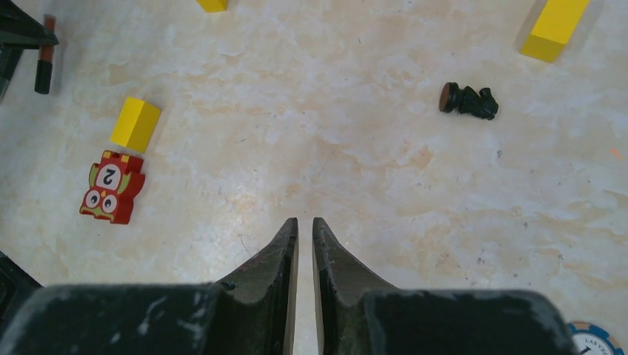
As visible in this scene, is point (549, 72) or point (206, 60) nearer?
point (549, 72)

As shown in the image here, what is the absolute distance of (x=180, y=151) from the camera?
1.068 feet

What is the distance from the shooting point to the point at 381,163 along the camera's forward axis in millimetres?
269

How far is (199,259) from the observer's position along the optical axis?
11.66 inches

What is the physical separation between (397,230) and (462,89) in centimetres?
12.1

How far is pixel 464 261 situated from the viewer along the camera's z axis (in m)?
0.238

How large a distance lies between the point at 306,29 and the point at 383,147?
0.476 ft

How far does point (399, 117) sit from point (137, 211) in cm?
27.3

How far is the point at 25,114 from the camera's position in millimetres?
400

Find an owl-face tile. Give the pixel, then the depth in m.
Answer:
[111,187], 0.317 m

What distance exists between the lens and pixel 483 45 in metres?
0.266

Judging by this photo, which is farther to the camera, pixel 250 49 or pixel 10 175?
pixel 10 175

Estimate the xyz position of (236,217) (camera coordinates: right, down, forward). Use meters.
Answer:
(-0.071, 0.034, 0.295)

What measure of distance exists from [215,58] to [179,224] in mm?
176

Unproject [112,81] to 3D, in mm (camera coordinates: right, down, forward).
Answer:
(-236, -115, 371)

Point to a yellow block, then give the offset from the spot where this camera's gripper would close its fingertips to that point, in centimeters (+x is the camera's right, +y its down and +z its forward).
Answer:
(135, 123), offset (-17.5, -7.6, 17.0)

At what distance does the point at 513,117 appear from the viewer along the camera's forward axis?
24.8cm

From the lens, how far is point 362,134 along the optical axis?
0.913 ft

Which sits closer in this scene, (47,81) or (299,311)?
(299,311)
